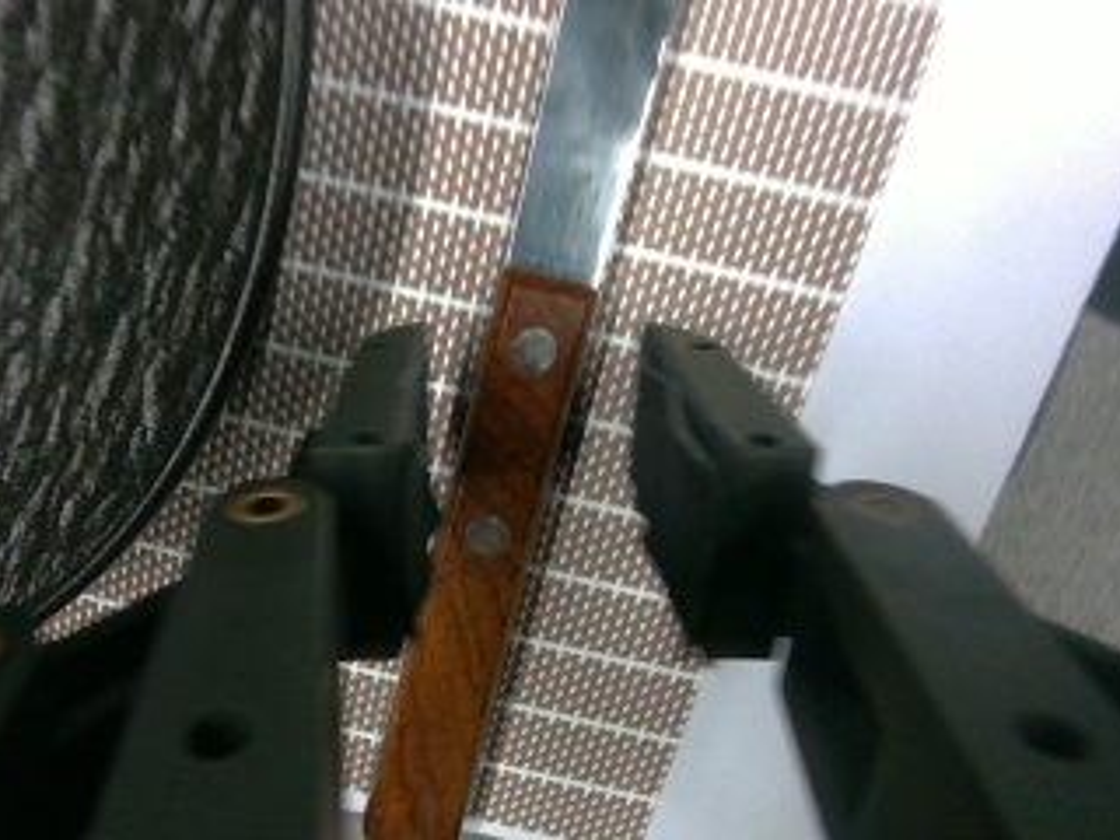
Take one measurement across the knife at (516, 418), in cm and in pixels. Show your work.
Actual size ≈ 1.3 cm
Opposite edges: (469, 407), (561, 430)
Size in pixels = √((561 - 469)² + (430 - 407)²) = 95 px
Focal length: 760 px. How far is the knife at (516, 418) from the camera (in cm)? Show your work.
Distance from the camera = focal length · actual size / size in pixels = 760 · 1.3 / 95 = 10.4 cm
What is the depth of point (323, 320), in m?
0.112
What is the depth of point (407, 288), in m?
0.110
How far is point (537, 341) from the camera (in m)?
0.106
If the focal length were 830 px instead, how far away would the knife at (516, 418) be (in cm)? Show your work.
Distance from the camera = focal length · actual size / size in pixels = 830 · 1.3 / 95 = 11.4 cm
